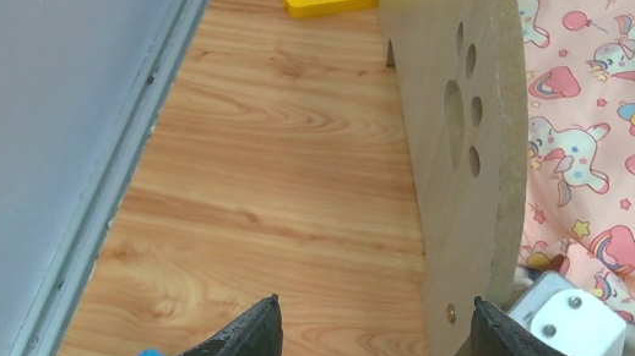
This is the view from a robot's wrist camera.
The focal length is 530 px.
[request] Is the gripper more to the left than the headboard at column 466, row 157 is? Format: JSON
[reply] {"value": true}
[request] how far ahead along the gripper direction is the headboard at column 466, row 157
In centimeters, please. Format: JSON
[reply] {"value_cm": 12.2}
